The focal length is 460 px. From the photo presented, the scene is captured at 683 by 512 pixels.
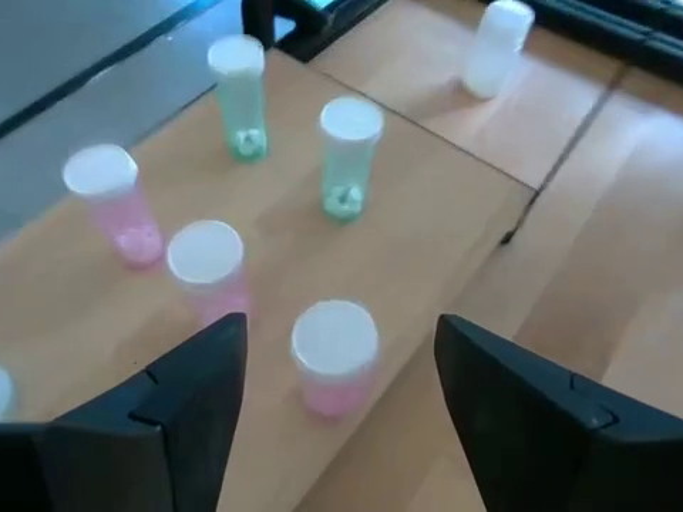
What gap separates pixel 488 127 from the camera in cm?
35.3

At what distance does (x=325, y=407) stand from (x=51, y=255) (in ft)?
0.50

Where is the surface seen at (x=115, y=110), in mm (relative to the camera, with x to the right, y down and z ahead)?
(-769, -497, 1502)

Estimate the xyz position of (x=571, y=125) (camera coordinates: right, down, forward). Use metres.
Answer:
(0.172, -0.098, 0.362)

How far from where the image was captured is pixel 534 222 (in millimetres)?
309

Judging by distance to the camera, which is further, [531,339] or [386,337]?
[531,339]

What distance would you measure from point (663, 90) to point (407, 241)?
302 millimetres

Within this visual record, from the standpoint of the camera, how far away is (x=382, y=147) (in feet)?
0.88

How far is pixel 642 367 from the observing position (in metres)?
0.26

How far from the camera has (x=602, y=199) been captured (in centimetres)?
32.5

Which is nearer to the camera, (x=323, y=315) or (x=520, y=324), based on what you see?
(x=323, y=315)

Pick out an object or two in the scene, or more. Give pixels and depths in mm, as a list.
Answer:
- small pink white-capped medicine bottle [333, 360]: 137 mm
- light wooden shelf [438, 185]: 258 mm

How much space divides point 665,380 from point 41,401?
308mm

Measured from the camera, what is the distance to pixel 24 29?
66.81 inches

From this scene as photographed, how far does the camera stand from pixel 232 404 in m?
0.09

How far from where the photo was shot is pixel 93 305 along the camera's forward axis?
0.20 meters

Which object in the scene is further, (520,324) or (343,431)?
(520,324)

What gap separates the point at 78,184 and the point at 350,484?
0.586 feet
